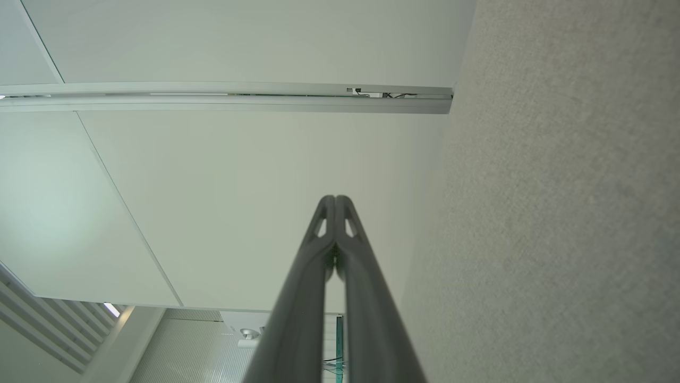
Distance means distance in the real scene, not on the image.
The straight-line distance between the spot at pixel (348, 117) and the spot at pixel (475, 271) is 0.514 metres.
When the spot at pixel (562, 357) and the spot at pixel (128, 257) are compared by distance to the camera, the closer is the spot at pixel (562, 357).
The range from the camera to the spot at pixel (433, 34) is 0.572 metres.
Along the camera's viewing axis, the spot at pixel (348, 117) is 0.687 metres out.
